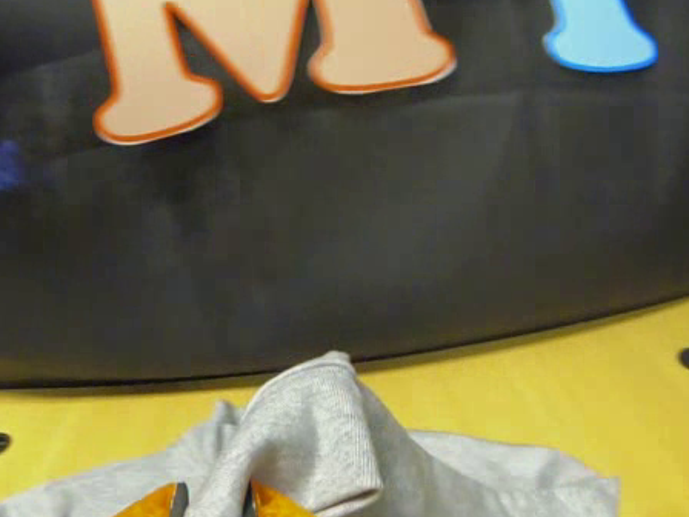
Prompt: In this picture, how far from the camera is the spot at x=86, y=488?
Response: Approximately 14.0 in.

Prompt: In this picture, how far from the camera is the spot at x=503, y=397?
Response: Approximately 18.7 in.

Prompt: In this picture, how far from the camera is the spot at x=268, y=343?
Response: Approximately 20.6 in.

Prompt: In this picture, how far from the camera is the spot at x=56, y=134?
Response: Approximately 16.1 in.

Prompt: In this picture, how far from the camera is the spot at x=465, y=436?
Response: Approximately 15.7 in.

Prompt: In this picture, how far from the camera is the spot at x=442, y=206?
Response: Approximately 20.1 in.

